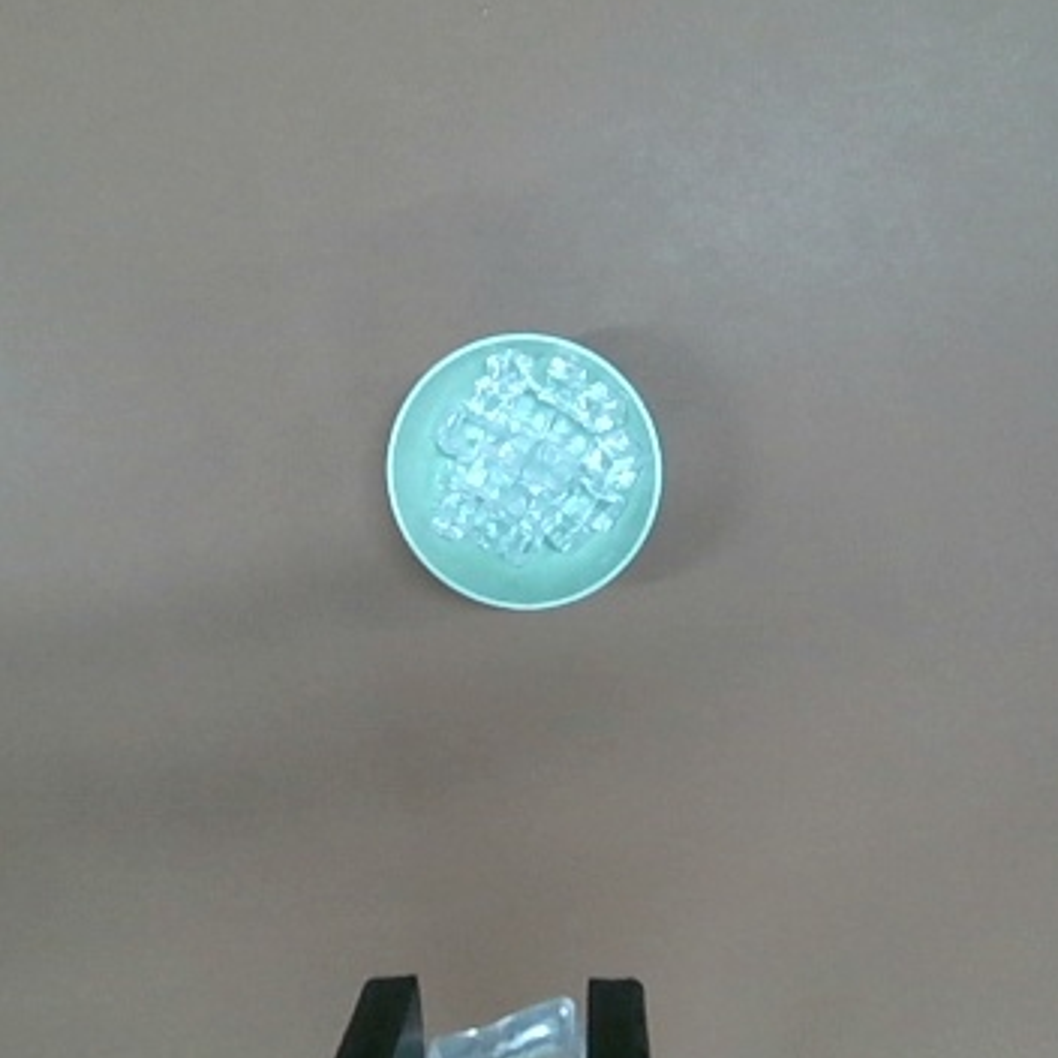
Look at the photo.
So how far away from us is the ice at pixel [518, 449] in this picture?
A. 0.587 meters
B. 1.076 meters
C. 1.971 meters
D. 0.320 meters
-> A
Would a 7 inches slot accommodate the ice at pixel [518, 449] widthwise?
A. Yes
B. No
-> A
